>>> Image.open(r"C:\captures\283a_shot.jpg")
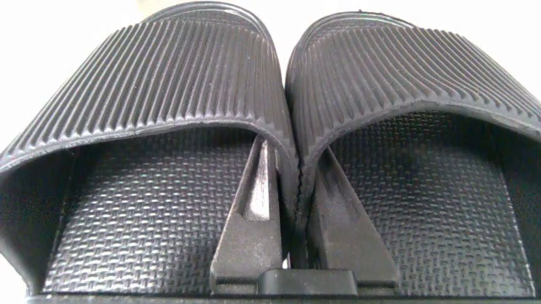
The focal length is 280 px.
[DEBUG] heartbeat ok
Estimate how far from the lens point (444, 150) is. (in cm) ~12.9 cm
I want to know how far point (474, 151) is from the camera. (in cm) ~12.6 cm
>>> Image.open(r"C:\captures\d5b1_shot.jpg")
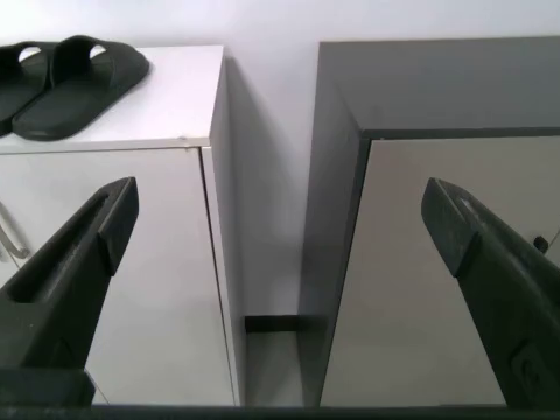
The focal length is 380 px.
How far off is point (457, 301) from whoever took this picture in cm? ~55.6 cm
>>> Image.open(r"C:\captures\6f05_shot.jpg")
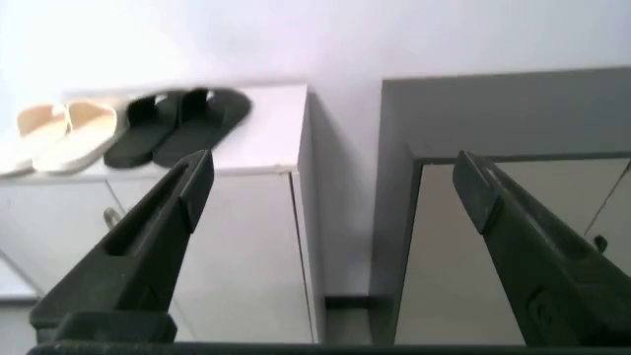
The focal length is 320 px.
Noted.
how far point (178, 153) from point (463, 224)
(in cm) ~40.7 cm
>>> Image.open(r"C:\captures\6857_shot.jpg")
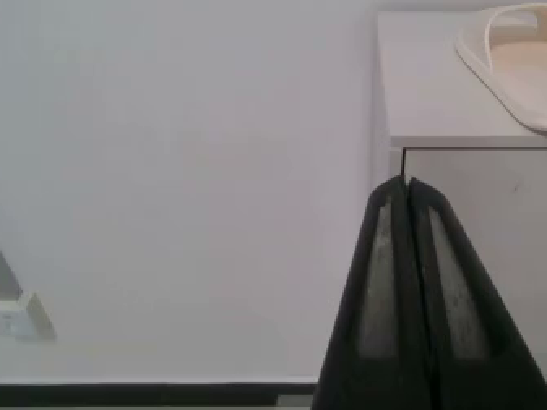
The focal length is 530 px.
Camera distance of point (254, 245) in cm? ~65.7 cm
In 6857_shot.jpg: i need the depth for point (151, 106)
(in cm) ~56.4 cm
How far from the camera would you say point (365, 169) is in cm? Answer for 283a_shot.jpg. ~12.0 cm
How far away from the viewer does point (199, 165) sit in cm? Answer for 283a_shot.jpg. ~11.2 cm
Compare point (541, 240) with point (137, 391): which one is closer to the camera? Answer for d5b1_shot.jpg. Point (541, 240)
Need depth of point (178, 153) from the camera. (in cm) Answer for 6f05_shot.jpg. ~42.7 cm
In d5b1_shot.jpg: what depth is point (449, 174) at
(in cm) ~41.2 cm
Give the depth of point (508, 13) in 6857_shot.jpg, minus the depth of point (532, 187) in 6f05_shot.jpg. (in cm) -7.9 cm
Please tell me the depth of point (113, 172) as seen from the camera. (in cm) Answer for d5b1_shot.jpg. ~37.8 cm
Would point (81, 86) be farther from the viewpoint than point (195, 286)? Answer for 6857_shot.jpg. No
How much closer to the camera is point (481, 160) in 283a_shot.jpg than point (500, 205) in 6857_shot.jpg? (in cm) 18.4 cm
